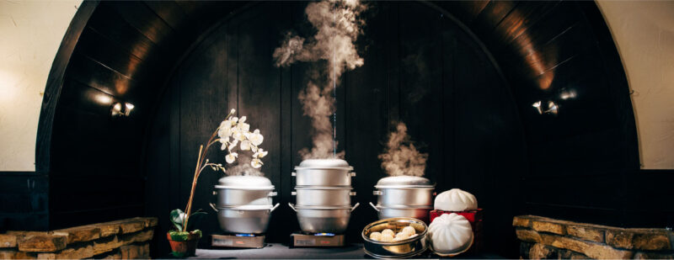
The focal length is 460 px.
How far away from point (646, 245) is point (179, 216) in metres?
3.32

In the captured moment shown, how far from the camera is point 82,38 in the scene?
3.48 metres

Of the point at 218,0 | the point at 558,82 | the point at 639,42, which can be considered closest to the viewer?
the point at 639,42

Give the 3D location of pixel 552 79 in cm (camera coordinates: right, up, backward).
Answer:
(179, 42, -387)

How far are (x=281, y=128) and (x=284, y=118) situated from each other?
0.11m

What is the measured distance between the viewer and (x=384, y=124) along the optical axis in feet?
15.3

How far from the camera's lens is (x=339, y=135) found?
4.68 m

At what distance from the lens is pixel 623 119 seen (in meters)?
3.09

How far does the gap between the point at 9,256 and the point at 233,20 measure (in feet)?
9.31

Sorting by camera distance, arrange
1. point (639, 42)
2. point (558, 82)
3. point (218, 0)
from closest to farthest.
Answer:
point (639, 42), point (558, 82), point (218, 0)

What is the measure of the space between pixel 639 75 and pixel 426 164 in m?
2.00

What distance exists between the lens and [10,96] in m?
3.52

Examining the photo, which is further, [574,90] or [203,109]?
[203,109]

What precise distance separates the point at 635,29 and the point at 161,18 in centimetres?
377

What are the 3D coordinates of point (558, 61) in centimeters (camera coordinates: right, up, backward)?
(176, 55, -369)

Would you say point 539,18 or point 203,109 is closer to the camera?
point 539,18

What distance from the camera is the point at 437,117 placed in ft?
15.3

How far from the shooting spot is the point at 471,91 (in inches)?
184

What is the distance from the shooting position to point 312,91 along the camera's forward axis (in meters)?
4.73

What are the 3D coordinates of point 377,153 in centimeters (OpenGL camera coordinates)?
(40, -24, -465)

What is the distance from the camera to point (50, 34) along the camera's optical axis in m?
3.52

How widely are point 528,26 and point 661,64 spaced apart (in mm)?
1027
